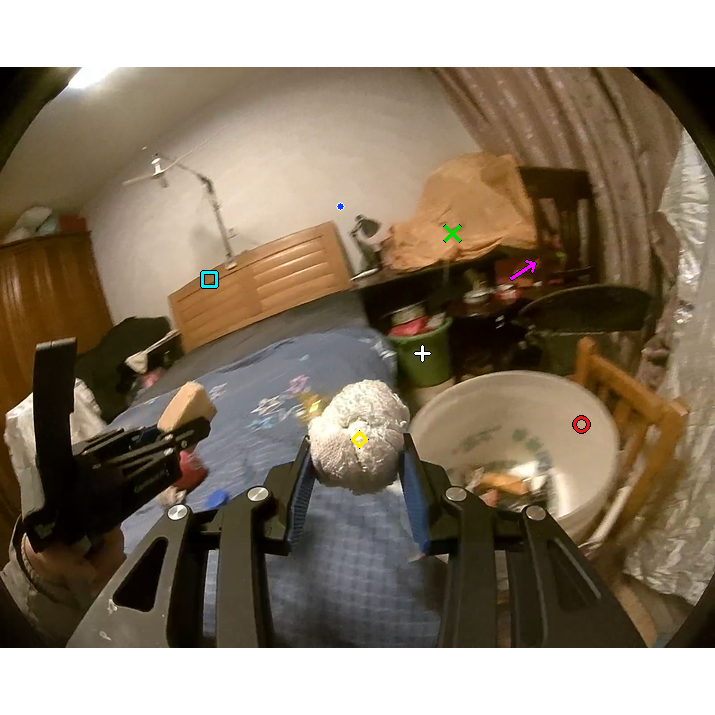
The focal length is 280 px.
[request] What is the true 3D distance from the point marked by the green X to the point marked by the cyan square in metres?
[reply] 1.79 m
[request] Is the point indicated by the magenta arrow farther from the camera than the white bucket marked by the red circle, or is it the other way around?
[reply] the point indicated by the magenta arrow
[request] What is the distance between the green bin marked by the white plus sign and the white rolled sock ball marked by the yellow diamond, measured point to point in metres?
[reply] 1.29 m
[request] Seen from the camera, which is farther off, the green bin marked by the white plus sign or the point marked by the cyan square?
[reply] the point marked by the cyan square
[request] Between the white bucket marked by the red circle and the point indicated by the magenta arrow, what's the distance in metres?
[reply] 1.08 m
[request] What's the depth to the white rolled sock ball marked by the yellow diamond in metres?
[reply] 0.10 m
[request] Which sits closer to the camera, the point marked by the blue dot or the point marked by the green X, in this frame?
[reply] the point marked by the green X
